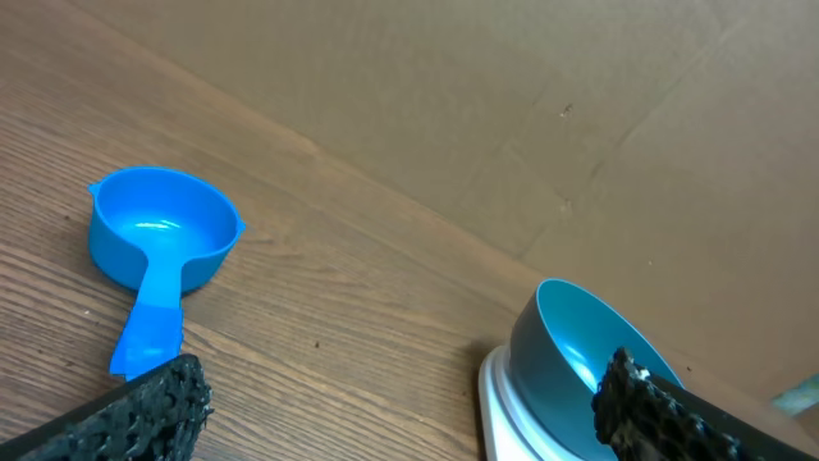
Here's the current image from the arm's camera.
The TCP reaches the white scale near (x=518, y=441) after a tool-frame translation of 8.5 centimeters to the right, 21.6 centimeters down and 14.7 centimeters forward.
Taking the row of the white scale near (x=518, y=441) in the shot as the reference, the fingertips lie above it.
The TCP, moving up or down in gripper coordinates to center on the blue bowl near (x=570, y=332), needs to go 20.6 centimeters down.
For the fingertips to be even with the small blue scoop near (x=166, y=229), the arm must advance 20.6 centimeters.
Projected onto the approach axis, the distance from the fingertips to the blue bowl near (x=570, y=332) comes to 26.4 centimeters.
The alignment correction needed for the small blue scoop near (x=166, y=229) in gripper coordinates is 18.2 centimeters to the left and 6.2 centimeters down.
